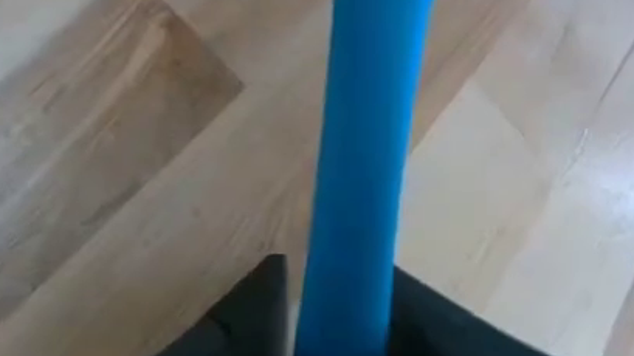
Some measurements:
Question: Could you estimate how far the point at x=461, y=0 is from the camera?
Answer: Approx. 16.4 cm

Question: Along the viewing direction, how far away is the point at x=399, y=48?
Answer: Approx. 7.5 cm

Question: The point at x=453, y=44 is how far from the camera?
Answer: Approx. 15.8 cm

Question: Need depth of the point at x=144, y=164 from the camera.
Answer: Approx. 10.7 cm

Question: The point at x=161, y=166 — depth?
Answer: Approx. 10.9 cm

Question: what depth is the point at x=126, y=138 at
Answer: Approx. 10.7 cm

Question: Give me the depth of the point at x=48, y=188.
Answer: Approx. 9.7 cm

